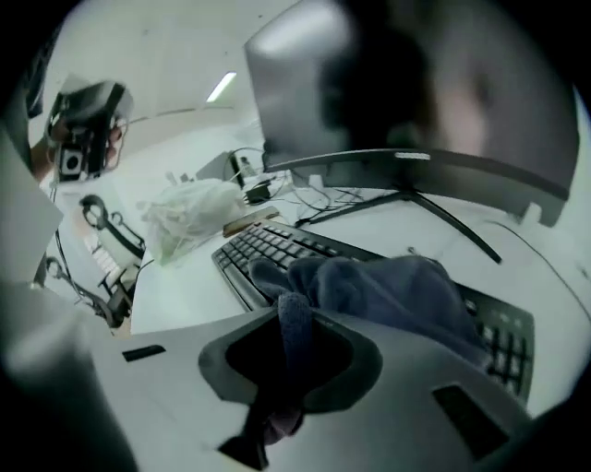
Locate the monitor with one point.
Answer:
(406, 83)

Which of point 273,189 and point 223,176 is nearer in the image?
point 273,189

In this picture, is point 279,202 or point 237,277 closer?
point 237,277

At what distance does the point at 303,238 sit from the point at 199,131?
15.433 ft

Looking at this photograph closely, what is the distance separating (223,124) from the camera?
3.174m

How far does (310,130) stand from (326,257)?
23.0 centimetres

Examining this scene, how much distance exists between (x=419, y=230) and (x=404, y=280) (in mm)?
113

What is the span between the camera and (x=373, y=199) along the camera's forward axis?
0.247m

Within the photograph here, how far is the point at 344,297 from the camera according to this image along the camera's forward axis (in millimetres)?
115

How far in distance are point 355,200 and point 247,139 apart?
15.663ft

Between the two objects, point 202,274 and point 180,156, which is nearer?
point 202,274

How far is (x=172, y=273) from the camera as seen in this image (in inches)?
9.72

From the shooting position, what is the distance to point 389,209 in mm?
233

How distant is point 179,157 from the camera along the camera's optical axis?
265.8cm

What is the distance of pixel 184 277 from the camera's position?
0.223 m

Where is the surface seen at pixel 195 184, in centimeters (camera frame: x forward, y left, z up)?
(32.9, 28.3, 14.6)

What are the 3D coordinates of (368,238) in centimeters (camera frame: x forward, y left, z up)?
(19.5, -10.9, -0.2)

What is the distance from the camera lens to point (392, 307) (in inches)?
4.09
